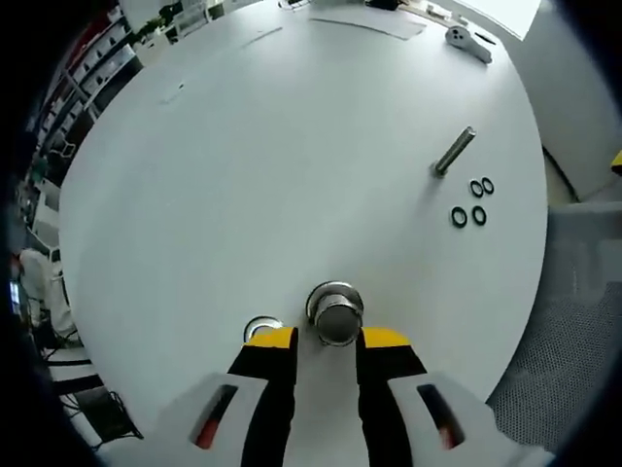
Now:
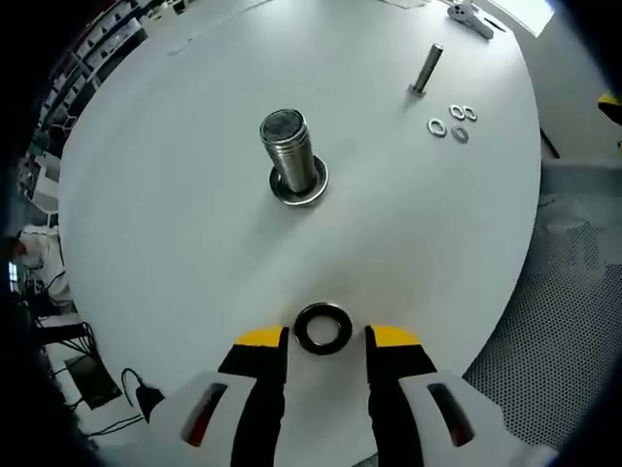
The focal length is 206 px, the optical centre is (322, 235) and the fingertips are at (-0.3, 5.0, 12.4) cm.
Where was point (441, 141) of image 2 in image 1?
[463, 229]
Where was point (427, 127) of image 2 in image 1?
[449, 218]
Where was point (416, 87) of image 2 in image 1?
[439, 167]
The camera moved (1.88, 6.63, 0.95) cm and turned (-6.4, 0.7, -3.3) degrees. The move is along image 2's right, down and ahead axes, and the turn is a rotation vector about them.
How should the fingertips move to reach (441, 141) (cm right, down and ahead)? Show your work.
Match in image 1: (463, 229)
Lens distortion: too large to triangulate
Depth by eye ~ 14.0 cm
Right of the camera ~ 10.1 cm
Down from the camera ~ -7.9 cm
Offset = (right, down, depth) - fingertips = (10.1, -7.9, 14.0) - (-0.3, 5.0, 12.4) = (10.4, -12.9, 1.6) cm
Is that point where the fingertips would close? no
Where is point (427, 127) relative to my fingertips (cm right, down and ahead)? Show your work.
Match in image 1: (449, 218)
Lens distortion: too large to triangulate
Depth by eye ~ 14.2 cm
Right of the camera ~ 8.9 cm
Down from the camera ~ -9.2 cm
Offset = (right, down, depth) - fingertips = (8.9, -9.2, 14.2) - (-0.3, 5.0, 12.4) = (9.2, -14.2, 1.8) cm
Is that point where the fingertips would close? no
